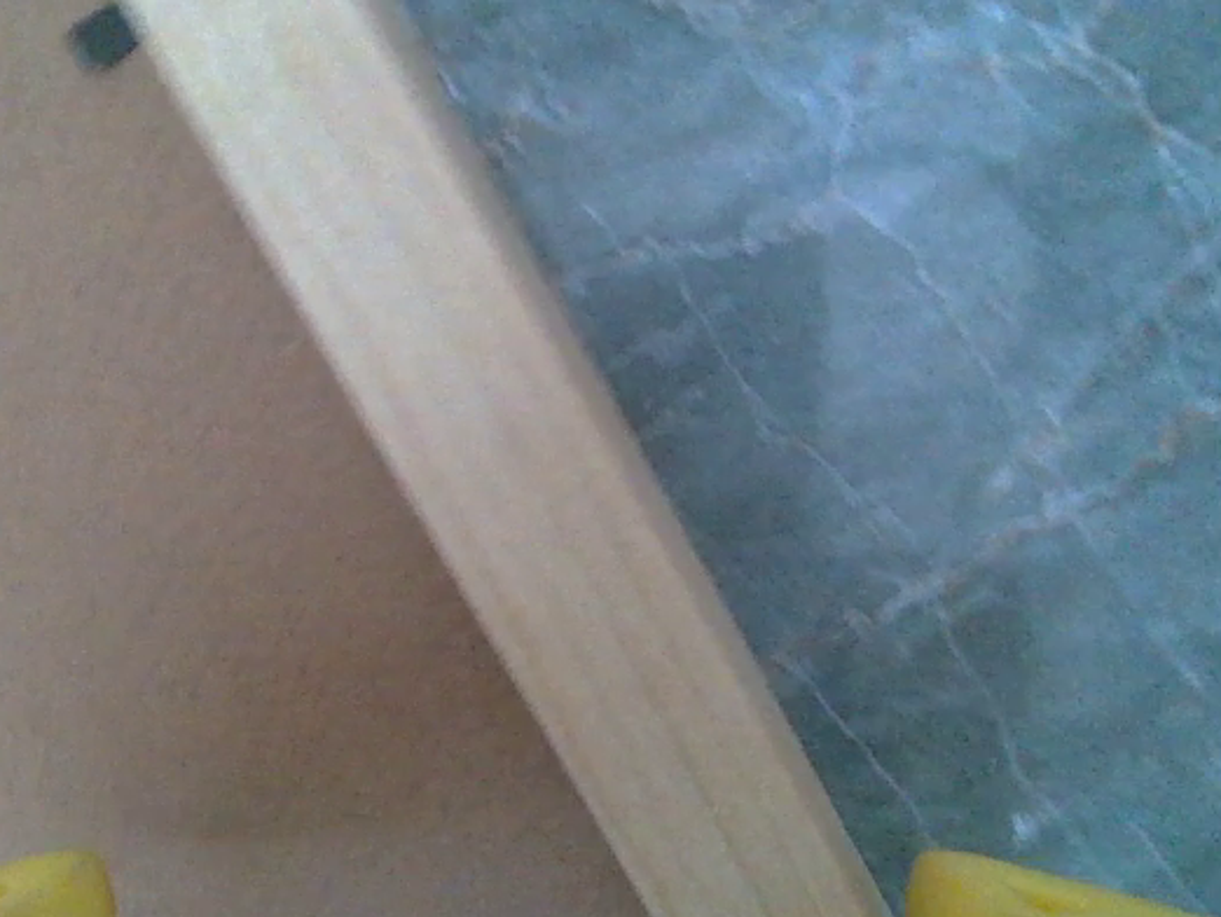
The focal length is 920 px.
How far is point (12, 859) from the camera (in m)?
0.130
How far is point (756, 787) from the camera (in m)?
0.087
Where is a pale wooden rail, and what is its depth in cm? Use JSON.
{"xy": [309, 94], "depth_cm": 8.1}
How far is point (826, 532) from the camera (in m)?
0.103
